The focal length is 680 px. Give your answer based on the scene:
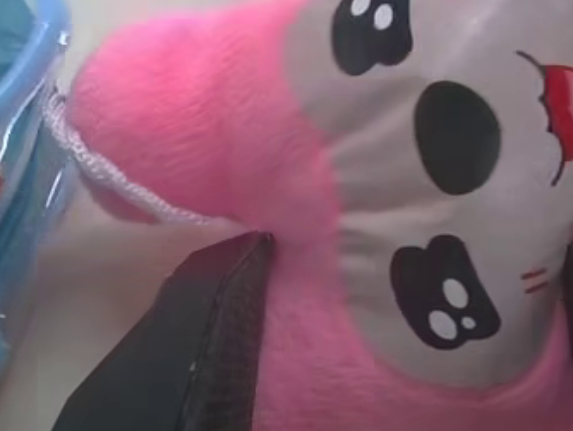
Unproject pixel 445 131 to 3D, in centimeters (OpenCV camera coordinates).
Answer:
(2.2, -1.2, 9.4)

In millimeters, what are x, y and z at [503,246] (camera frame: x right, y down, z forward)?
(29, 4, 89)

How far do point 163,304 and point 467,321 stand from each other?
4.0 centimetres

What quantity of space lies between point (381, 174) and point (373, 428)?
36 millimetres

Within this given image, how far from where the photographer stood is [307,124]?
10.2 centimetres

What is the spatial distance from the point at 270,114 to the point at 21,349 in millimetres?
65

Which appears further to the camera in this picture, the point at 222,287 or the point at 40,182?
the point at 40,182

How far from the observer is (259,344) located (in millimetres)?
95

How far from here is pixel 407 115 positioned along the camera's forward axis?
0.095 meters

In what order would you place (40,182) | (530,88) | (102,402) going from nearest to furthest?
(102,402) < (530,88) < (40,182)

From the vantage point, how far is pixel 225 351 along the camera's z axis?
7.8 cm

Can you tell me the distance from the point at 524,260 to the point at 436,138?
2.1 centimetres

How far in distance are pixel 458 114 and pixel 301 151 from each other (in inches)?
0.95

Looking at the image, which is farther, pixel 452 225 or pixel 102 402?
pixel 452 225

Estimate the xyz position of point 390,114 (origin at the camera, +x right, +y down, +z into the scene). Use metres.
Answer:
(0.015, -0.015, 0.096)

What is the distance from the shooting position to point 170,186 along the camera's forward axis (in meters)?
0.112

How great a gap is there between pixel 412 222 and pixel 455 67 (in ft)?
0.073

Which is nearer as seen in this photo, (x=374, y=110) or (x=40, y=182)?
(x=374, y=110)

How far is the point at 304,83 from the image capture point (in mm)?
101

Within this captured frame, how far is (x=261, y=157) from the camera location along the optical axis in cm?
10.5

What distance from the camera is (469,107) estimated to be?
0.093m

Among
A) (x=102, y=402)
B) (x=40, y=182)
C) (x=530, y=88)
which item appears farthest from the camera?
(x=40, y=182)

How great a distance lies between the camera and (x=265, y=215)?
0.346ft
